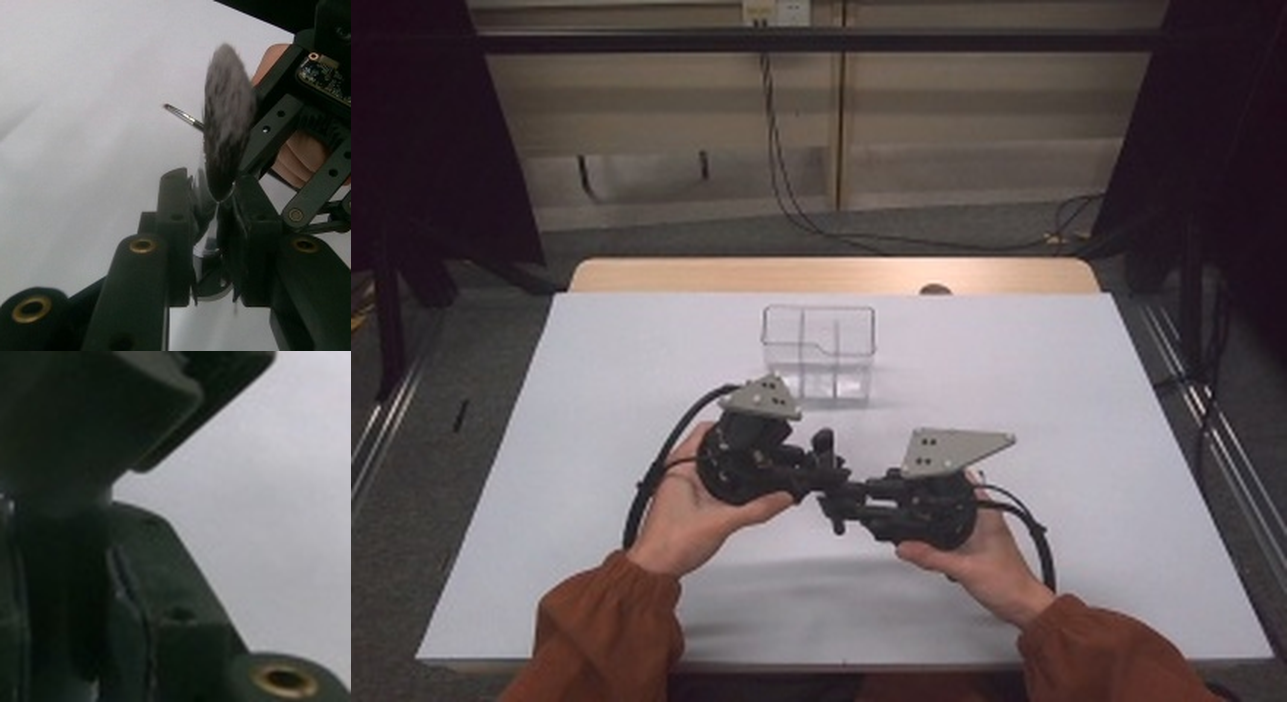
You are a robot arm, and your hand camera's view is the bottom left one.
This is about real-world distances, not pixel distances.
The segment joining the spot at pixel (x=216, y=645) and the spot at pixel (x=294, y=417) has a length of 0.247 m.
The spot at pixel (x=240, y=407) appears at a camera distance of 0.321 m.
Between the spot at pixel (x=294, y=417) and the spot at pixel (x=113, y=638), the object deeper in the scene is the spot at pixel (x=294, y=417).
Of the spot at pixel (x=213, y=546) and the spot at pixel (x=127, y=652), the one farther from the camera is the spot at pixel (x=213, y=546).
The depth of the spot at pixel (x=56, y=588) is 0.084 m.
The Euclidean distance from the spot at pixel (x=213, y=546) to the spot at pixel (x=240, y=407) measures 0.087 m.
